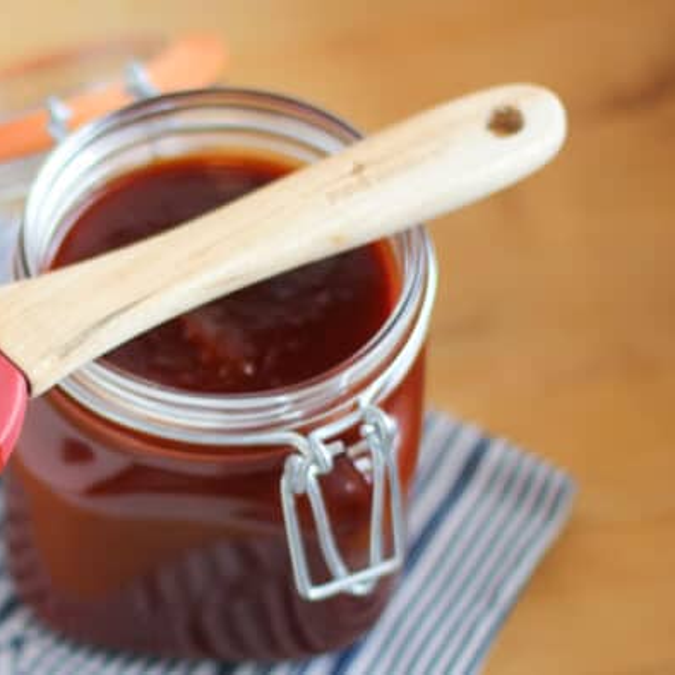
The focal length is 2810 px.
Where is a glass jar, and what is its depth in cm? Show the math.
Position in the image: (213, 465)
Edge pixels: (208, 89), (218, 655)
Apparent size = √((218 - 208)² + (655 - 89)²) = 566 px
Physical size ≈ 13.1 cm
Distance from the camera = focal length × physical size / apparent size = 2810 × 13.1 / 566 = 65.0 cm
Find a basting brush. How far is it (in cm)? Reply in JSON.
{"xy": [129, 290], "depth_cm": 61.3}
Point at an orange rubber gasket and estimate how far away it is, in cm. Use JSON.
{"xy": [81, 107], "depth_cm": 73.9}
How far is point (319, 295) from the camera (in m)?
0.647
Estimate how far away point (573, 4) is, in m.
0.817
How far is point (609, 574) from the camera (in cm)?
71.5
